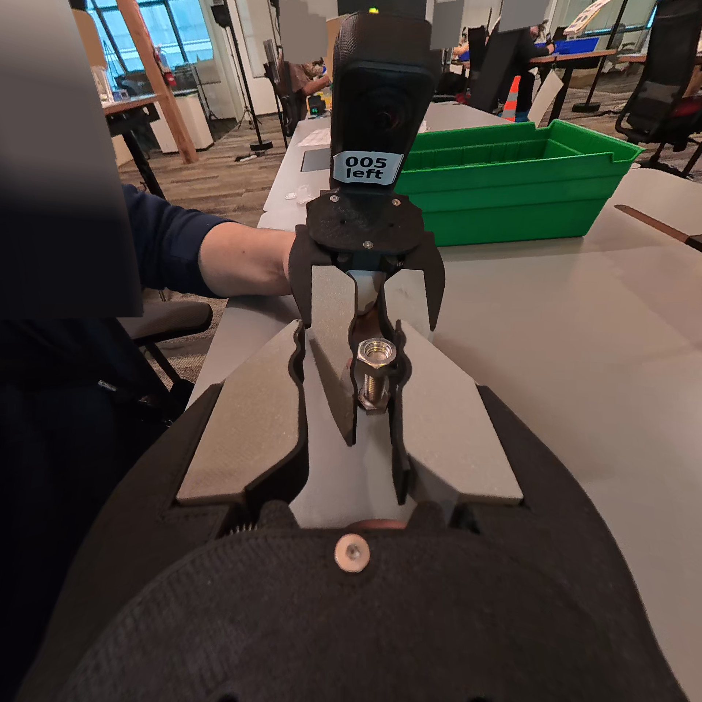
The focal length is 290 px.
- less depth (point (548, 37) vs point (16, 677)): point (16, 677)
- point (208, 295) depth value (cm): 37.2
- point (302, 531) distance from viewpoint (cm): 5.3
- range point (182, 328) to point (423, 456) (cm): 47.1
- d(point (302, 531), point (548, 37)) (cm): 553.8
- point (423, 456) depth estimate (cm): 7.0
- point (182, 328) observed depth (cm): 44.9
